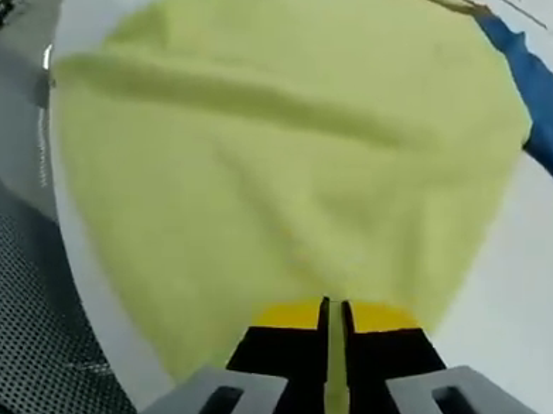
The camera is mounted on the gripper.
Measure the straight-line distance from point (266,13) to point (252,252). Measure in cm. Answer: ~21.7 centimeters.
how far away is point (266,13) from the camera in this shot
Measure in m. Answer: ~0.233 meters.
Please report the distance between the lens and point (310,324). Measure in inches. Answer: ~3.6 inches.
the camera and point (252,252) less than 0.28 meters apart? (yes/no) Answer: Yes.
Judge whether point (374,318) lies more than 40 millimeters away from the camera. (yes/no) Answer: Yes.
